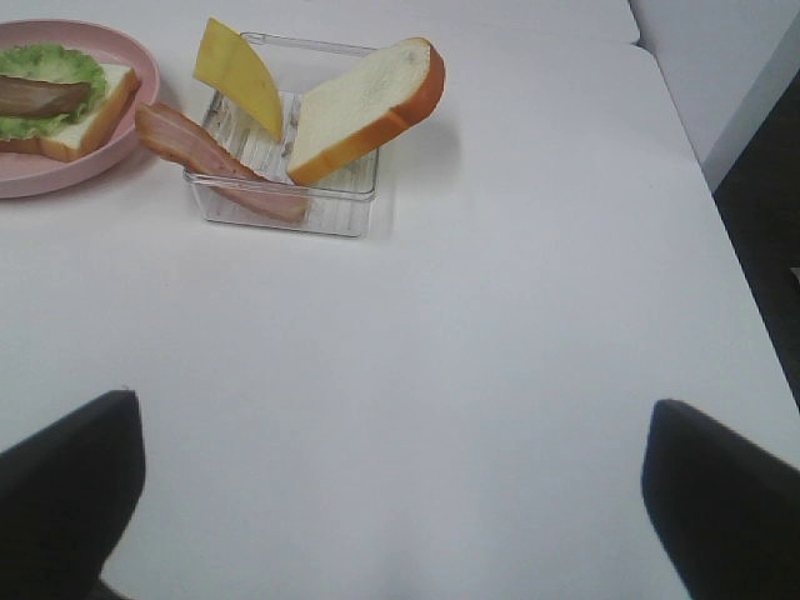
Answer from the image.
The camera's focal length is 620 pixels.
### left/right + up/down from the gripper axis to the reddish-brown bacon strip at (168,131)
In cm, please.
left 14.6 cm, up 1.4 cm

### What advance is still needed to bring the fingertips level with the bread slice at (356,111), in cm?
about 36.7 cm

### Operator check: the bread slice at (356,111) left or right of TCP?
left

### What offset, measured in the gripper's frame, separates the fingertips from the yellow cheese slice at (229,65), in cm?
left 12.4 cm, up 5.2 cm, forward 41.9 cm

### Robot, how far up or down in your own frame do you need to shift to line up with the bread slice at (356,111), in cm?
up 2.3 cm

